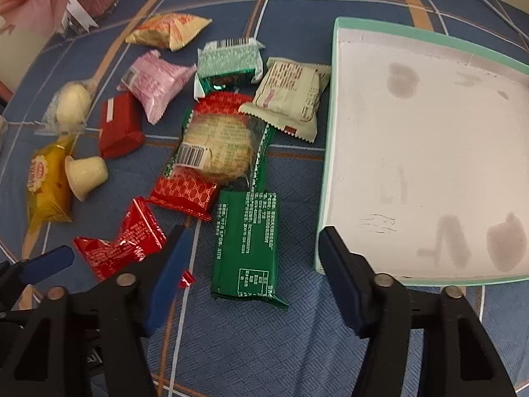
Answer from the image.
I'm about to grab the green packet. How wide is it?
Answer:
approx. 40 mm
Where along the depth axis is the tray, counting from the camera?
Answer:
approx. 165 mm
